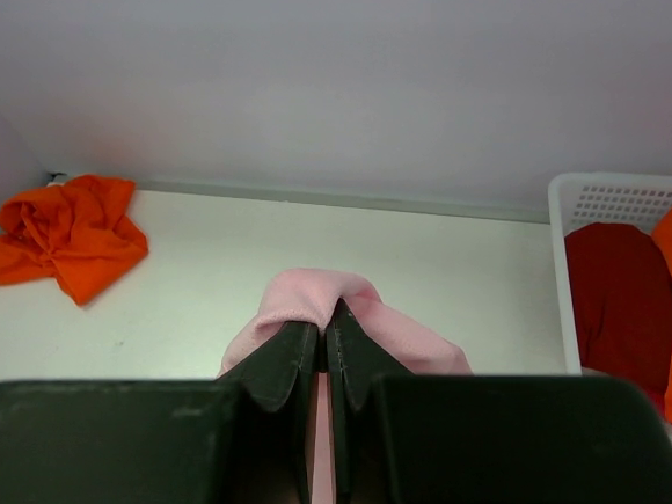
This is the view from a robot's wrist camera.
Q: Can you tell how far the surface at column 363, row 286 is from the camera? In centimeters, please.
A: Estimated at 15.0 cm.
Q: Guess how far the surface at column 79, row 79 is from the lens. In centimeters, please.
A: Roughly 65.8 cm.
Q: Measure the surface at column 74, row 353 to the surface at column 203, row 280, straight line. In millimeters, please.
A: About 202 mm apart.
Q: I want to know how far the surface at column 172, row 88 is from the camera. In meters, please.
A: About 0.644 m.
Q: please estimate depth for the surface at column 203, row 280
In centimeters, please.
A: Around 68.4 cm.
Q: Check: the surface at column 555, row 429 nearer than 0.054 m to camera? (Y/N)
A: Y.
